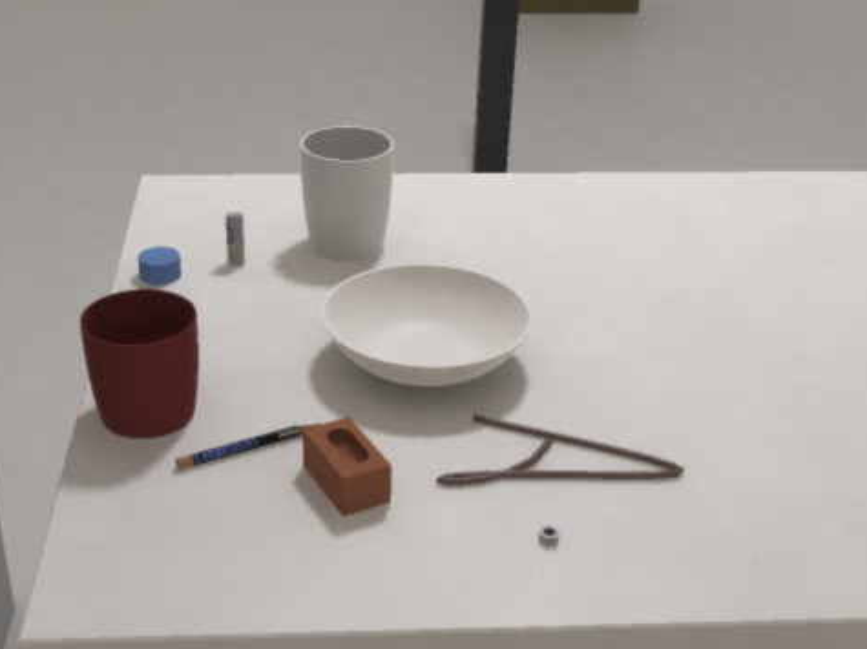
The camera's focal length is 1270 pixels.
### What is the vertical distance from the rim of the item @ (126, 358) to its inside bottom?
~79 millimetres.

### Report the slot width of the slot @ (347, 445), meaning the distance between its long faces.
~19 millimetres.

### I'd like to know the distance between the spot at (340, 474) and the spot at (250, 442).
~102 millimetres.

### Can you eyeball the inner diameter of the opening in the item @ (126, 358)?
~83 millimetres.

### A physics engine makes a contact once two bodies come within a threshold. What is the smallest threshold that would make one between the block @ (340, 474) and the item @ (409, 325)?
~63 millimetres.

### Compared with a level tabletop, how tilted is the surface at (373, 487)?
~90 degrees.

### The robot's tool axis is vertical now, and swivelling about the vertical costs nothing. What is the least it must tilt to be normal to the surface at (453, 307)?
~43 degrees.

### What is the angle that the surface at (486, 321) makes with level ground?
~42 degrees.

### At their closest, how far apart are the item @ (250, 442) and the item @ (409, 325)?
~59 millimetres.

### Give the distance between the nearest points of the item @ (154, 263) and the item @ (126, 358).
~139 millimetres.

